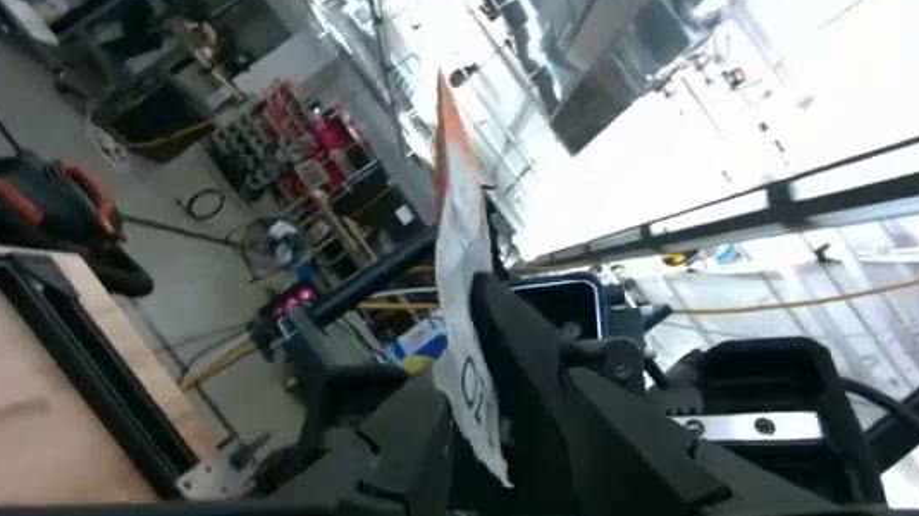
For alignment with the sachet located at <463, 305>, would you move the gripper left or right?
left
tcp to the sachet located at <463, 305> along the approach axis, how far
0.020 m
